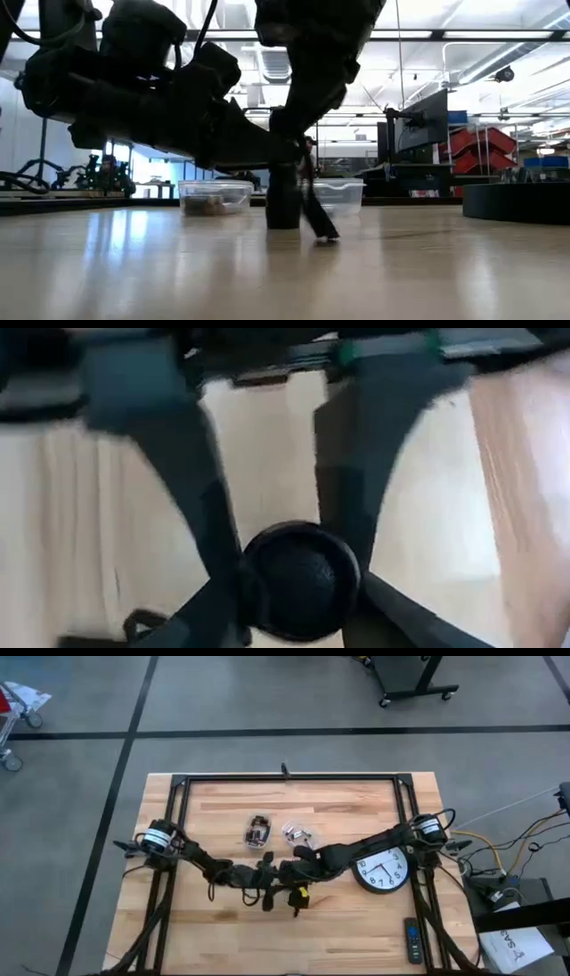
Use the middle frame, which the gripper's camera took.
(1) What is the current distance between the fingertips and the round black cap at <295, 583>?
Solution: About 23 mm.
